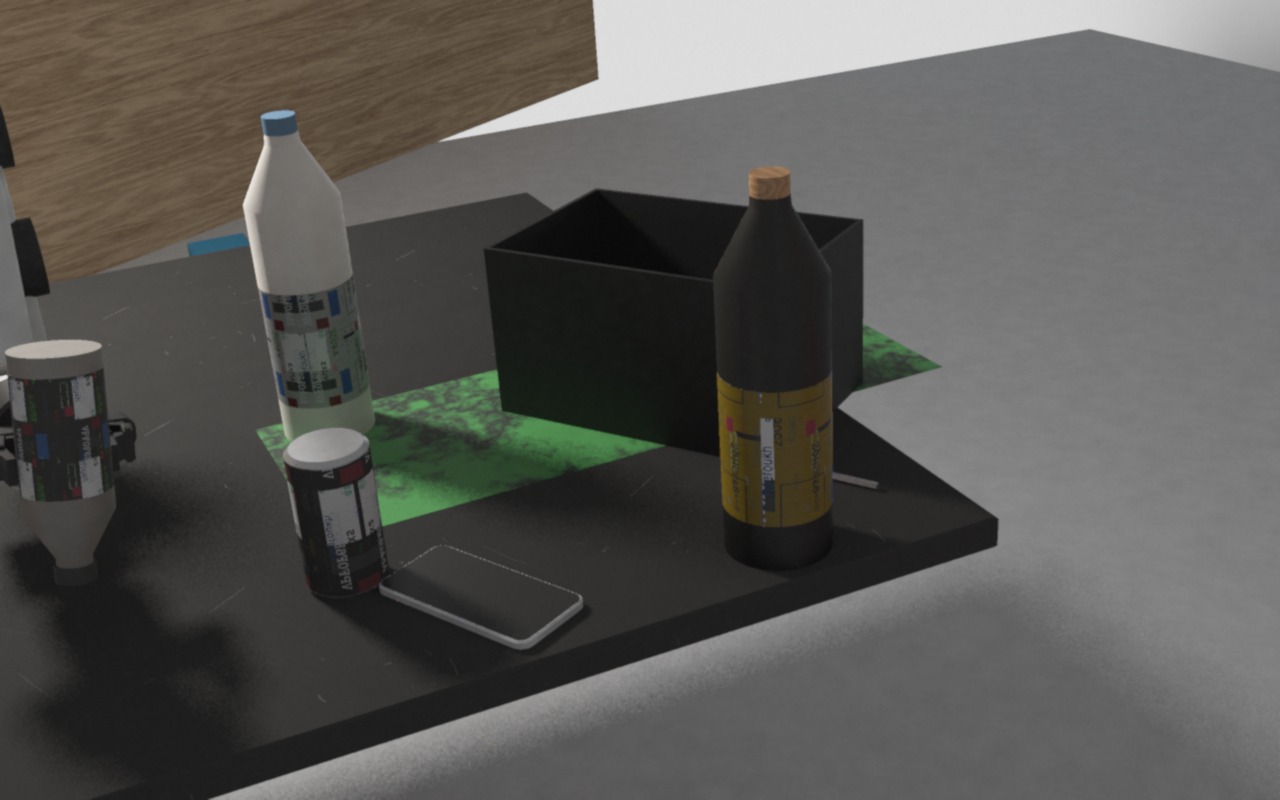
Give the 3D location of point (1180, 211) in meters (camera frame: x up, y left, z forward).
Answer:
(0.592, -1.696, 4.615)

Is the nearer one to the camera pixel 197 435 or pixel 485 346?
pixel 197 435

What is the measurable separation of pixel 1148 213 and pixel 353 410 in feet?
12.335

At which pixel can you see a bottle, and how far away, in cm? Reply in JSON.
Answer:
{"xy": [774, 384], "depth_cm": 109.0}

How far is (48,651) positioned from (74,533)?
0.115 metres

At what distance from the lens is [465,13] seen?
5925mm

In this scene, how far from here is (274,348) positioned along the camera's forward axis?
1.381 metres

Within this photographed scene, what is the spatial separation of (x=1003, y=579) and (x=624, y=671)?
0.752 m

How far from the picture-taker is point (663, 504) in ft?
4.154

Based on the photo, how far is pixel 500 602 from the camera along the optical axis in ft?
3.695

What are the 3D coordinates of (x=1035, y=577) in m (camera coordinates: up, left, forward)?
(-0.335, -0.747, 2.776)

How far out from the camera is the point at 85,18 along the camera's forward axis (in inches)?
177.07

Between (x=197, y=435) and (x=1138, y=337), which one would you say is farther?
(x=1138, y=337)

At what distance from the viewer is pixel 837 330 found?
4.540 ft

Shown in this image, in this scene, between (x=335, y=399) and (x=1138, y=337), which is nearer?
(x=335, y=399)

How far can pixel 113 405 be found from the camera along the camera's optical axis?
1.527 m

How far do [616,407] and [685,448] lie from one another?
0.078m

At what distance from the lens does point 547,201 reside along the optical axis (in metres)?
5.114
